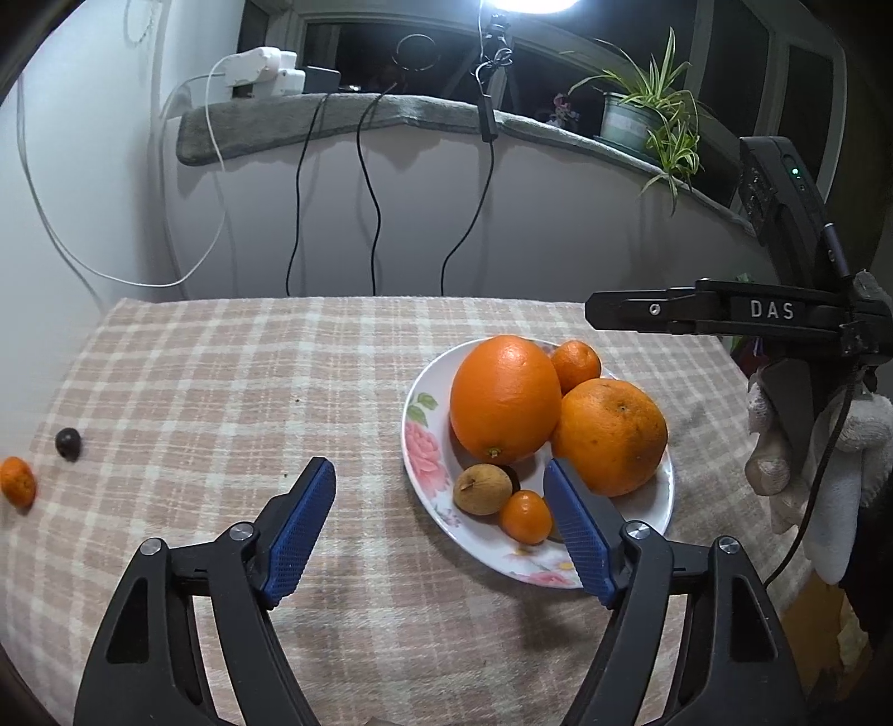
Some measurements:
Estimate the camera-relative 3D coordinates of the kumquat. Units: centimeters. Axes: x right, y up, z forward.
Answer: (4.0, -6.9, 15.1)
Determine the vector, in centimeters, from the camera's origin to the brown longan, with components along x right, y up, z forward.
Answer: (1.9, -5.4, 15.1)
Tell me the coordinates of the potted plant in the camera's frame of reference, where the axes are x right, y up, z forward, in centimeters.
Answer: (34.0, 42.9, 38.5)
